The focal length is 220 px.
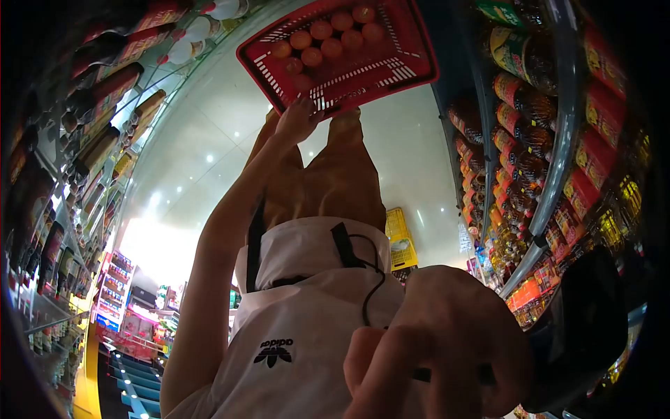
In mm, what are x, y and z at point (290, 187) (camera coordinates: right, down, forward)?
(-105, -76, 535)

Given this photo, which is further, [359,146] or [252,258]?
[359,146]

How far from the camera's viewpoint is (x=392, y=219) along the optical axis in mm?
1844

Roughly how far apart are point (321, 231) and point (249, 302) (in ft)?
0.669

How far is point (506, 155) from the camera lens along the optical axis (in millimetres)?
556

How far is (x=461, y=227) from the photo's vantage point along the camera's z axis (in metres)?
2.220

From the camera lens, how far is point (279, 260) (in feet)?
1.327

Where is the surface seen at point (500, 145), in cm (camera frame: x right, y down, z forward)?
(61.6, -26.6, 57.1)

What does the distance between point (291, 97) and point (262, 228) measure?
394mm

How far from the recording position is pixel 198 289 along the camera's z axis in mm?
250

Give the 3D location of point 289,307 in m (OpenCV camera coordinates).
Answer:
(-0.054, 0.112, 0.249)

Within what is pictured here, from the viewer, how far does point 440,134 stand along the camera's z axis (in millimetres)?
1264

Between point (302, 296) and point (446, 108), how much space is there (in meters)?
1.133

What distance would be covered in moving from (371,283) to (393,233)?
1.555 metres

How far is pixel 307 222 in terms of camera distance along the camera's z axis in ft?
1.474

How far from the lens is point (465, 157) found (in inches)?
39.71

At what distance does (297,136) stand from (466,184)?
1.288 meters

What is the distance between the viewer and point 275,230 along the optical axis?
0.454 meters

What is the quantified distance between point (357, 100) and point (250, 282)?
55.4 centimetres
